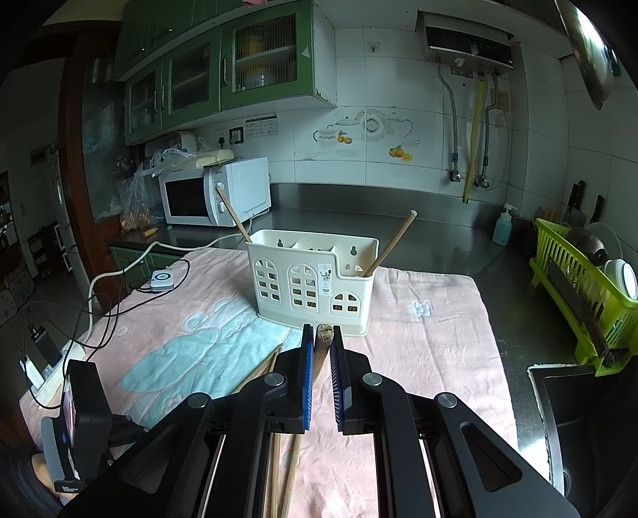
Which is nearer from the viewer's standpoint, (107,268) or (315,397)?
(315,397)

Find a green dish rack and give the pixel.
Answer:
(582, 287)

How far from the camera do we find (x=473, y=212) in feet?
2.959

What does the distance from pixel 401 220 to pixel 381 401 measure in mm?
993

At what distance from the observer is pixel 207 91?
0.694m

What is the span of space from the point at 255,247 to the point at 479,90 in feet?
3.298

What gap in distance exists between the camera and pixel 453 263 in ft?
2.047

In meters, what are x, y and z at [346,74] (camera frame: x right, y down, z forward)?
(0.121, -0.842, 0.799)

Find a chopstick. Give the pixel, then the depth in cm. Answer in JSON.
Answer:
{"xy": [322, 347], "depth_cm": 11.4}

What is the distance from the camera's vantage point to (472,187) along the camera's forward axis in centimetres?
86.0

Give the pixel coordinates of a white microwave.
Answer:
(212, 194)

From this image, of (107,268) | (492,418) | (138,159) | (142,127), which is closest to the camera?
(492,418)

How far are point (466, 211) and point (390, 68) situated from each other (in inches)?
27.68

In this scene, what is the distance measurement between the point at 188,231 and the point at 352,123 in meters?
0.832

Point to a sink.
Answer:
[578, 407]

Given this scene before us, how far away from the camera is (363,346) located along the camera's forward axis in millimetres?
359

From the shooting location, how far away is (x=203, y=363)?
0.326m

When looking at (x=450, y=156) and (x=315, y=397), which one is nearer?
(x=315, y=397)

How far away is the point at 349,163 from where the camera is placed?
3.285 ft

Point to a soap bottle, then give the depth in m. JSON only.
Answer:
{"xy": [503, 227], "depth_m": 0.730}

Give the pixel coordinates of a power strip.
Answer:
(56, 377)

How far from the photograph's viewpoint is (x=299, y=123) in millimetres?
966

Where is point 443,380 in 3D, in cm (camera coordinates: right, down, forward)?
(17.4, 15.3, 28.5)
